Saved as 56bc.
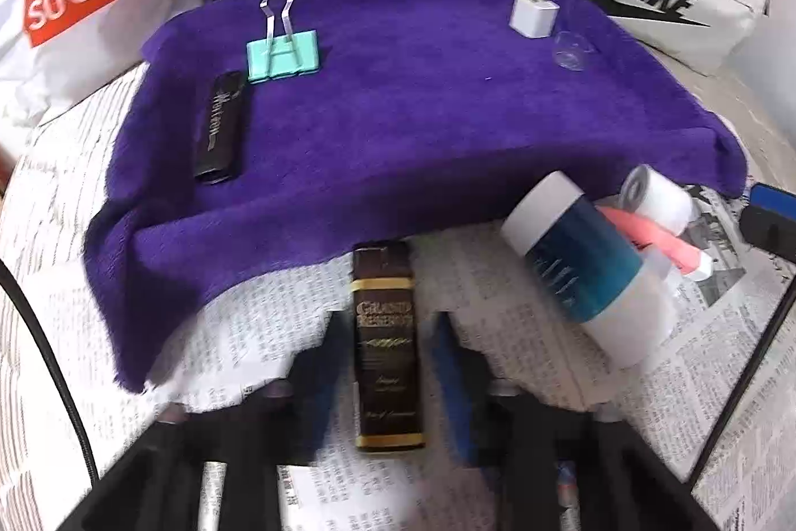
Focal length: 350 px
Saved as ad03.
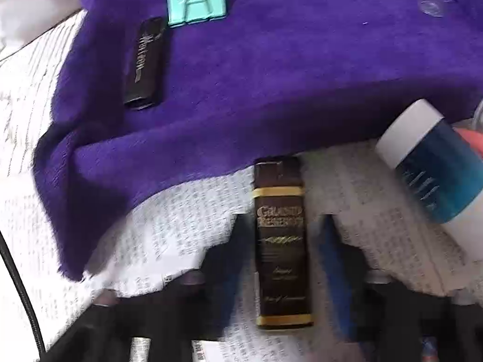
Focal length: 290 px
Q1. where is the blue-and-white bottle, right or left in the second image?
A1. Right

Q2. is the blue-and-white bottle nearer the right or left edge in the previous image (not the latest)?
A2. Right

